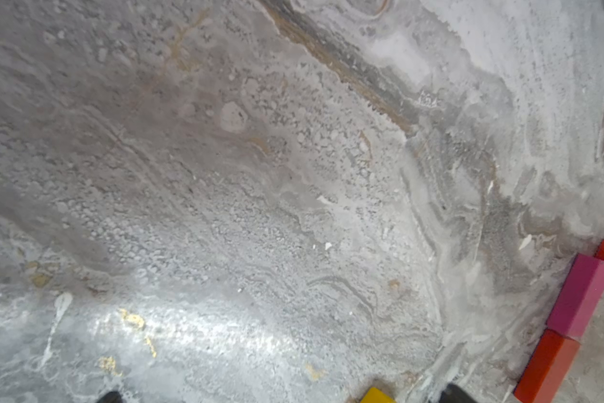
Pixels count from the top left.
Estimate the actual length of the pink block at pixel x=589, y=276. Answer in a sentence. Measured end to end, the pink block at pixel x=589, y=276 is approximately 2.4 inches.
